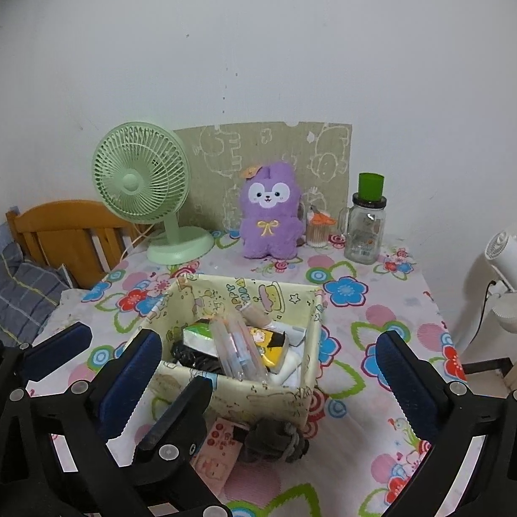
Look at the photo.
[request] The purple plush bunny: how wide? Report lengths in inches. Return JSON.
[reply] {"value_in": 4.8}
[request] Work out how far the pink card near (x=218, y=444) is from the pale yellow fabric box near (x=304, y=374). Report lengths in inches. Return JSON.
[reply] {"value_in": 4.9}
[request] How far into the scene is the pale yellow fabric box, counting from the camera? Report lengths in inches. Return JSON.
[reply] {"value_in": 8.7}
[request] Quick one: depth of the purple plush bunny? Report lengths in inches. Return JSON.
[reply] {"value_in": 21.0}
